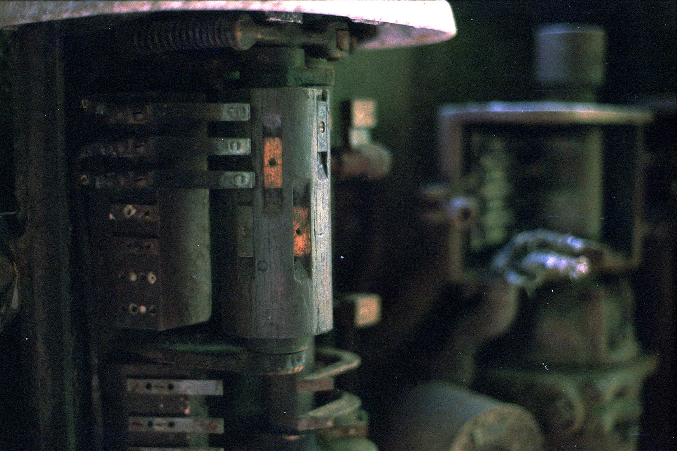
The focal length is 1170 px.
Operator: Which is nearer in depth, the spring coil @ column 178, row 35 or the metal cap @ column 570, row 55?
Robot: the spring coil
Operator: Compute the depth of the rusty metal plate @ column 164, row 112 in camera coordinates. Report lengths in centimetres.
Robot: 87.2 cm
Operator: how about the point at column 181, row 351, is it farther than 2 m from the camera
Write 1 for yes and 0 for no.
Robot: 0
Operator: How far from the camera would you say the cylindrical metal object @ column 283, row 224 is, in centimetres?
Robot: 88.2 cm
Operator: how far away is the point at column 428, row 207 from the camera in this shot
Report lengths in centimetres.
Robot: 130.6 cm
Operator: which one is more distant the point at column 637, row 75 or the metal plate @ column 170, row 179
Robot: the point at column 637, row 75
